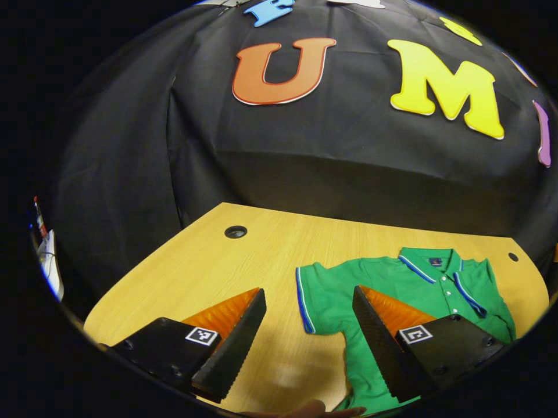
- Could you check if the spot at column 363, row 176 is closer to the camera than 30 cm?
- nope
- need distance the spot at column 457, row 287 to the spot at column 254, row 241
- 42 cm
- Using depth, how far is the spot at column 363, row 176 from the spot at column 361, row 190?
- 4 cm
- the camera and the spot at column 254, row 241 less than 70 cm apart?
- yep
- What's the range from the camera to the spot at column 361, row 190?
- 42 cm
